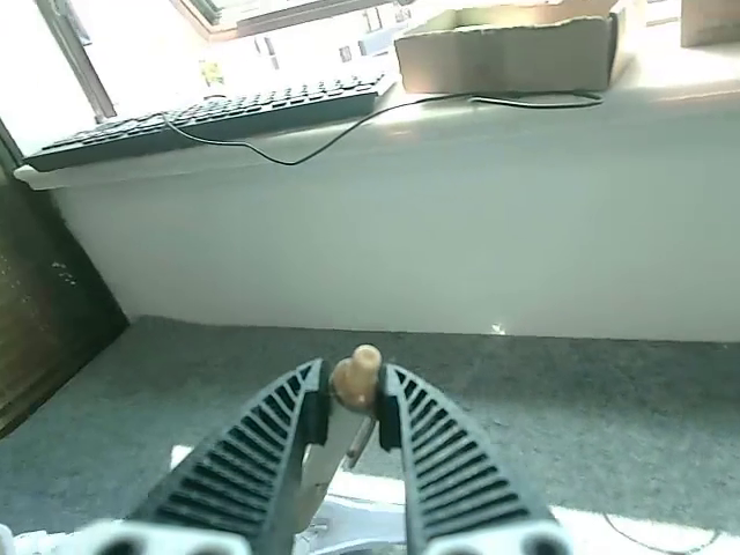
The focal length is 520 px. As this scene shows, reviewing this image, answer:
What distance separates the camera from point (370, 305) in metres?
0.639

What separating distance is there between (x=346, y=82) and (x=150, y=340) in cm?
49.3

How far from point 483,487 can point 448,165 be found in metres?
0.435

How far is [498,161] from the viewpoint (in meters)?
0.476

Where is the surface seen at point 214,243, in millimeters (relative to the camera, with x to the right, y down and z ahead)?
(-215, -44, 665)

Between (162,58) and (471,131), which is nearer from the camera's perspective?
(471,131)

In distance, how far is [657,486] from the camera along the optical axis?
40.6cm

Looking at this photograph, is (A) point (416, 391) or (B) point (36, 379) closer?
(A) point (416, 391)

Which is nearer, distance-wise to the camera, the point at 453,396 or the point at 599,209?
the point at 599,209

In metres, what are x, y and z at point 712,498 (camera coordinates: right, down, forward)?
(0.245, 0.164, 0.387)

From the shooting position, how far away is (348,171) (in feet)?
1.757

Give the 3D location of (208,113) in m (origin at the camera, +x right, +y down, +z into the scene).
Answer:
(-0.180, -0.169, 0.538)

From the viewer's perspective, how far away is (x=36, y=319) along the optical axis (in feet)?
2.421

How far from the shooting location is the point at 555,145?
17.76 inches

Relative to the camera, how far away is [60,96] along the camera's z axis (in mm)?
748

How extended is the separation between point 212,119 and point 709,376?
1.740 ft

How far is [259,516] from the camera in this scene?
0.082 metres

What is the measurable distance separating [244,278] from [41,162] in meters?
0.266

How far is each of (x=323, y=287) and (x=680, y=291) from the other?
0.387m

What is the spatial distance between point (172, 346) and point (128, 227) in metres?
0.176

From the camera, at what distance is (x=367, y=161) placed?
20.55 inches

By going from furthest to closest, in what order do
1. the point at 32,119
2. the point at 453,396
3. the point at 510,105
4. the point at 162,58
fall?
the point at 162,58
the point at 32,119
the point at 453,396
the point at 510,105

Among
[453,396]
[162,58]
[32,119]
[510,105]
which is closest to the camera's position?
[510,105]
